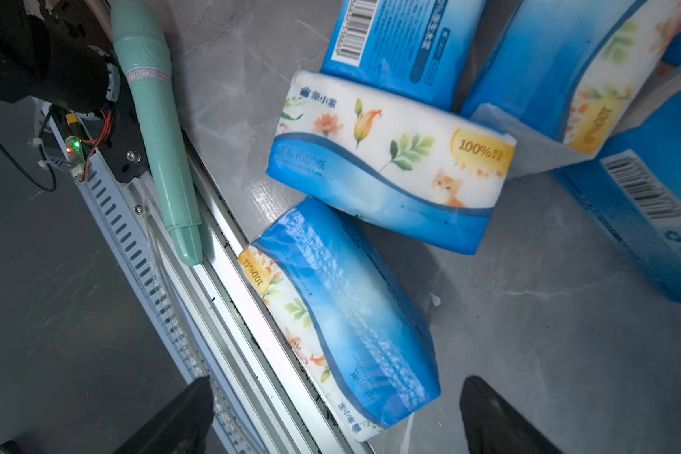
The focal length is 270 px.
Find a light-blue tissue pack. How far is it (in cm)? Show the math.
Position in the image: (350, 321)
Opposite edges: (282, 216), (409, 415)
Apparent size = √((409 - 282)² + (415 - 216)²) = 236 px
Actual size ≈ 13.1 cm
Depth = focal length · actual size / apparent size = 270 · 13.1 / 236 = 15.0 cm
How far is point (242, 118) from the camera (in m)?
0.269
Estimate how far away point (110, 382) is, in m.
0.311
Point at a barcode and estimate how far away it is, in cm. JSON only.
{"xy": [358, 21], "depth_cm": 17.2}
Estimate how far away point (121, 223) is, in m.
0.300
